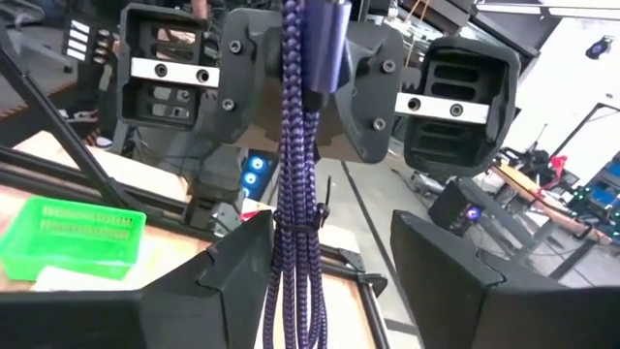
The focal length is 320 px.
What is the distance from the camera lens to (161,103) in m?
0.15

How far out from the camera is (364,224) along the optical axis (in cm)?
277.4

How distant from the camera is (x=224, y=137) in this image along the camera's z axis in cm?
14.2

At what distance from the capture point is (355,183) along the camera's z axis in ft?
11.21

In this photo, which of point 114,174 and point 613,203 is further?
point 613,203

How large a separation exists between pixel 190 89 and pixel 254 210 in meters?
0.56

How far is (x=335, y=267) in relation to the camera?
0.68 meters

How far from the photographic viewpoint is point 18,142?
57.9 centimetres

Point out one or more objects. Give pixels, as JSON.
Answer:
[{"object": "purple braided cable", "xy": [298, 195]}]

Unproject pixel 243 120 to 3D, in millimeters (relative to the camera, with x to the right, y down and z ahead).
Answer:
(-28, -22, 137)

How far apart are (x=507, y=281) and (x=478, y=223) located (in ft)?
12.48

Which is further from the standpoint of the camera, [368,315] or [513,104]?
[368,315]

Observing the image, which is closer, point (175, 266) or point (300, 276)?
point (300, 276)

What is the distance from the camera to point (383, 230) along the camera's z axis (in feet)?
9.21

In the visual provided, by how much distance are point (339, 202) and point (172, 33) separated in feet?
9.23

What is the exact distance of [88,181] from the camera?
0.56 meters

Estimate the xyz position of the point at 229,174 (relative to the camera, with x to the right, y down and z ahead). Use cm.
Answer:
(-13.4, 0.5, 53.6)

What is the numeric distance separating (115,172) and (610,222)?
381.8cm
